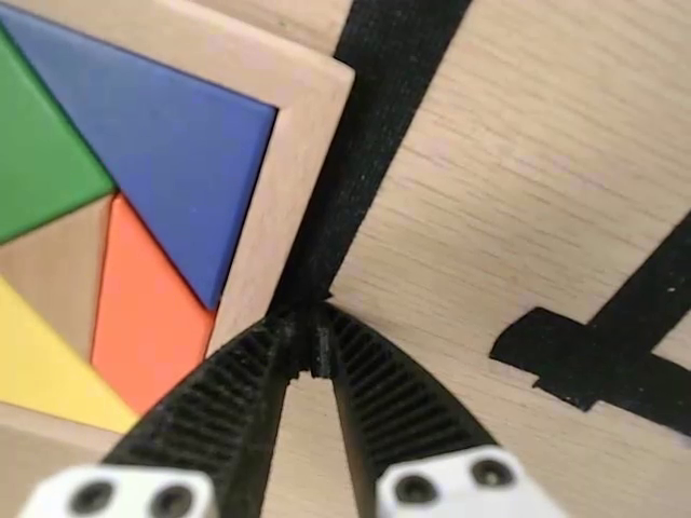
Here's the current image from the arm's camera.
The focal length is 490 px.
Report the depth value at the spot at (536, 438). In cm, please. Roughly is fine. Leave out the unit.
14
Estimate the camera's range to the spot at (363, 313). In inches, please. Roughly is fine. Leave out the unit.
5
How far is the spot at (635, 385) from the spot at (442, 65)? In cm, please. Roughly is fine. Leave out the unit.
10
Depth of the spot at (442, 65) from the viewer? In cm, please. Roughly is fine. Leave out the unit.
9
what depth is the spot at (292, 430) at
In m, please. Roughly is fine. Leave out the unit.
0.14
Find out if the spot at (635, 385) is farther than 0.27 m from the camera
nope
